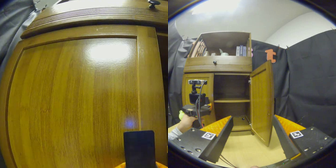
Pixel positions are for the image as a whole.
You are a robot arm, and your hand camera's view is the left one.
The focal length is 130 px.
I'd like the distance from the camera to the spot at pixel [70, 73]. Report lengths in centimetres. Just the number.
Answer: 16.5
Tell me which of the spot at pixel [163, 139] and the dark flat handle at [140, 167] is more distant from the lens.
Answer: spot at pixel [163, 139]
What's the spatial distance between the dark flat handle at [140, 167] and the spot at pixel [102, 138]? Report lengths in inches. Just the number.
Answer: 2.2
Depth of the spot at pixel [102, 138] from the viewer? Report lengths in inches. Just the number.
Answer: 5.0
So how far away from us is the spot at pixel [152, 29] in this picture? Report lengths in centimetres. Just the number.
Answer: 16.5
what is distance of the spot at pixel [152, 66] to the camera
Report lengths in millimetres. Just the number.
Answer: 140
